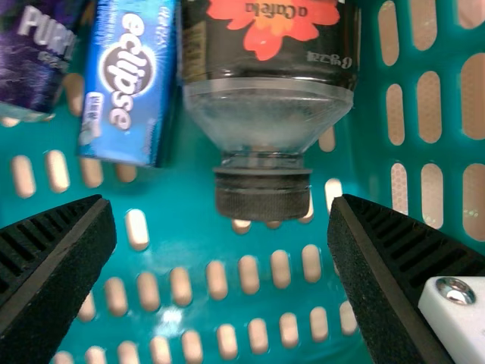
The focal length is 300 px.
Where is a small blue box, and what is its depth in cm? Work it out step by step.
Position in the image: (125, 75)
Edges: (85, 76), (176, 84)
Size in pixels = sqrt((176 - 85)^2 + (84 - 76)^2) = 91 px
Physical size: about 3.9 cm
Depth = focal length * physical size / size in pixels = 300 * 3.9 / 91 = 12.9 cm
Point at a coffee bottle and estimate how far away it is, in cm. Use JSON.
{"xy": [270, 114], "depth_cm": 9.6}
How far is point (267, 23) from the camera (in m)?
0.090
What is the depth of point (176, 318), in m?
0.163
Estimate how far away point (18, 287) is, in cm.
6.9
